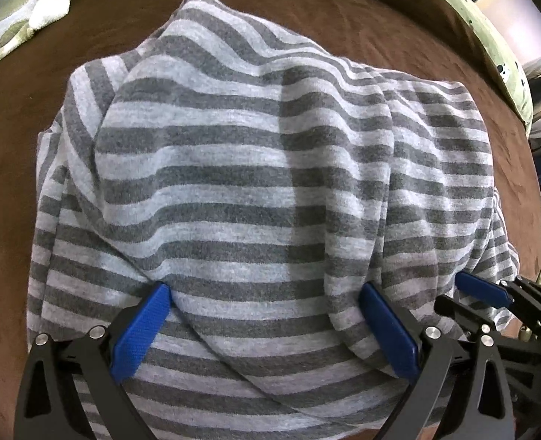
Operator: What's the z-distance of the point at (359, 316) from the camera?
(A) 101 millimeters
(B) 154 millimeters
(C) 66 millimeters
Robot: A
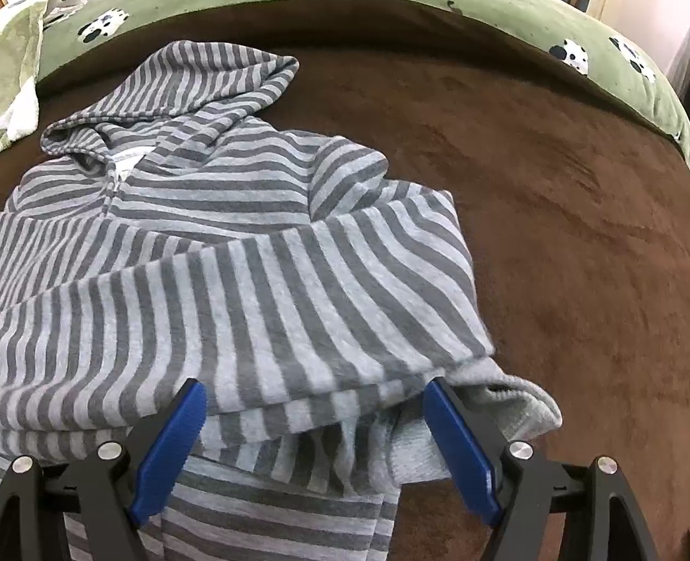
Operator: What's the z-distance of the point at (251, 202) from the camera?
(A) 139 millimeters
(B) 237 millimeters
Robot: B
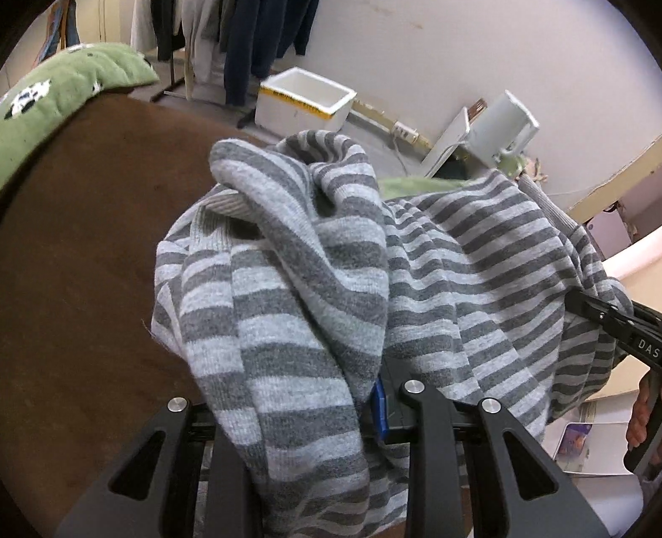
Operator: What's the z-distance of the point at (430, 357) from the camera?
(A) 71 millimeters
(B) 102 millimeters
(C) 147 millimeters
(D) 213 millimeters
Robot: B
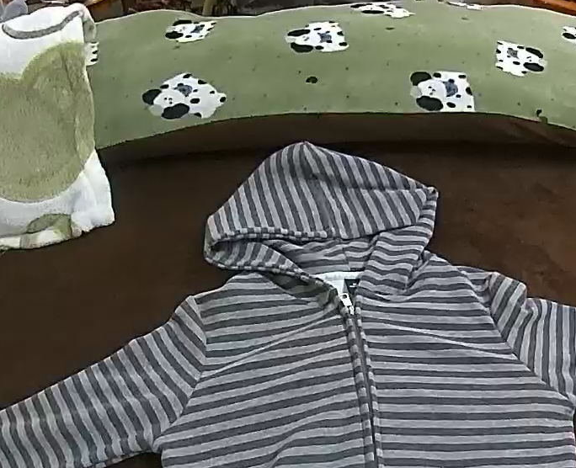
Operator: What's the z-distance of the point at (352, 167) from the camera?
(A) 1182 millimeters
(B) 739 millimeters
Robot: B
